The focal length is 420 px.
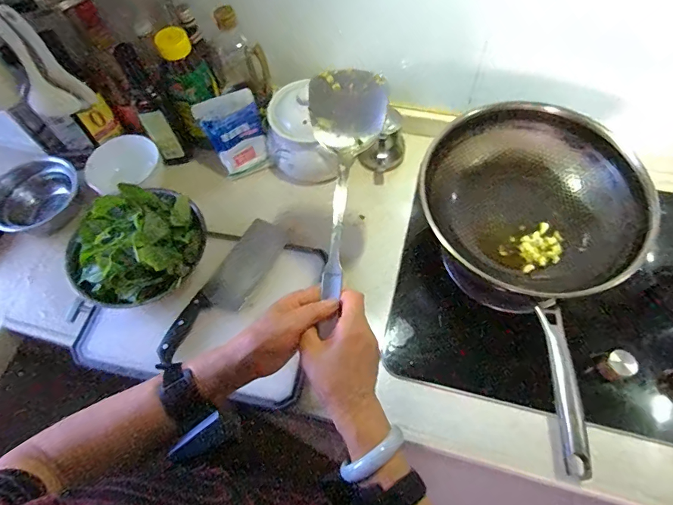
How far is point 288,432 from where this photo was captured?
431mm

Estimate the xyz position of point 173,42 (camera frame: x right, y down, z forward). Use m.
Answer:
(-0.257, -0.332, 0.665)

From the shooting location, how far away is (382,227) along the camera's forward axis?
2.466 feet

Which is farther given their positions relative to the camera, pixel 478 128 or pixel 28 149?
pixel 28 149

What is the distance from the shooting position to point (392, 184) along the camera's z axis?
2.596ft

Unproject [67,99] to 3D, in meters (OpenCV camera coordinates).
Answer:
(-0.426, -0.241, 0.665)

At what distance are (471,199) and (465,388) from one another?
0.965 feet

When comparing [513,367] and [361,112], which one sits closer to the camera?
[361,112]

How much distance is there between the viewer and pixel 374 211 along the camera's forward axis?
0.768 metres

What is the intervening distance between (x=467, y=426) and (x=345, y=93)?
475mm

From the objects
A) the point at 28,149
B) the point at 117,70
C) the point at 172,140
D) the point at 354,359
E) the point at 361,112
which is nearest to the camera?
the point at 354,359

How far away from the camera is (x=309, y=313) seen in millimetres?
436

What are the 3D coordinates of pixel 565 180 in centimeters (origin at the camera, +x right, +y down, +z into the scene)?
(36.3, -11.4, 66.8)

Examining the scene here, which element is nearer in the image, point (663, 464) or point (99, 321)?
point (663, 464)

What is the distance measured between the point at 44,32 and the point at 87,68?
8.1 centimetres

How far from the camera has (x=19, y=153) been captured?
0.867 m

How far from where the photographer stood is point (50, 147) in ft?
2.580

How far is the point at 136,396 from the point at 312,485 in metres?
0.194

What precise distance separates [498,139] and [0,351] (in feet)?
2.870

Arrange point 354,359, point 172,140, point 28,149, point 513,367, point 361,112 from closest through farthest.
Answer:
point 354,359, point 361,112, point 513,367, point 172,140, point 28,149

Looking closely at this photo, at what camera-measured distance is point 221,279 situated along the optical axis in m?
0.695

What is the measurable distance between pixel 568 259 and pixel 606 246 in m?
0.053

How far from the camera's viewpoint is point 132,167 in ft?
2.594
